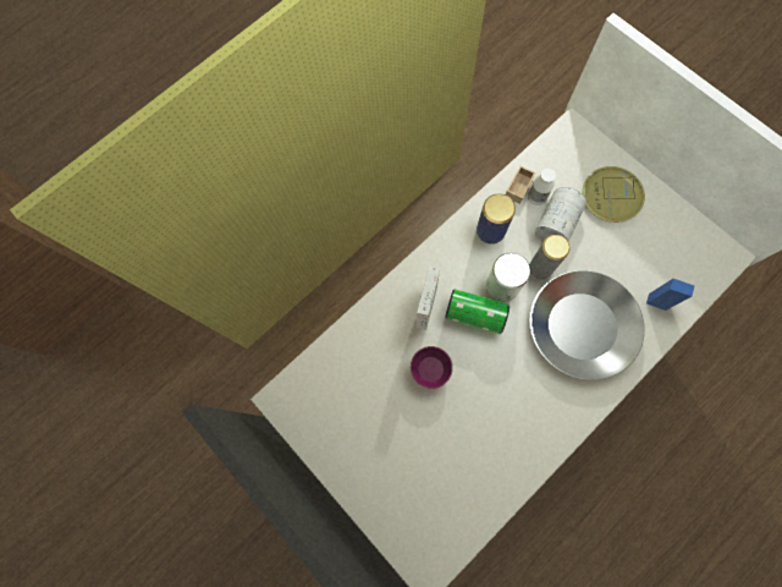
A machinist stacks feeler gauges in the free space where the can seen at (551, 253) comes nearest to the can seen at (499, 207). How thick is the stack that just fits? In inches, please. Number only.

3

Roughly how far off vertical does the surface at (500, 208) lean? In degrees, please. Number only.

90

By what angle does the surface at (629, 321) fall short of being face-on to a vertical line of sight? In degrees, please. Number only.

32

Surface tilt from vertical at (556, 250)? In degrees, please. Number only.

89

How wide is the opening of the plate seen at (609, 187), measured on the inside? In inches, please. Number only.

5

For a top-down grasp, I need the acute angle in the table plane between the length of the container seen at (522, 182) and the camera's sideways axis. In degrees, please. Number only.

61

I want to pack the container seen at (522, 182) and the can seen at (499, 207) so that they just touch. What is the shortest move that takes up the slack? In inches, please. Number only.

2

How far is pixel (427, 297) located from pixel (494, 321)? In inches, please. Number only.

6

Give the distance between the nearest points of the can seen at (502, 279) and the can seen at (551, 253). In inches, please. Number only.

1

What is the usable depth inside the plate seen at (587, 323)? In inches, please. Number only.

1

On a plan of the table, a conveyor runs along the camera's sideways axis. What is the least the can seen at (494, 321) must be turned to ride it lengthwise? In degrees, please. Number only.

17

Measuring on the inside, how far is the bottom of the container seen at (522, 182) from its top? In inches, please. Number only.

1

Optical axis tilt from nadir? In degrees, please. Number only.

16

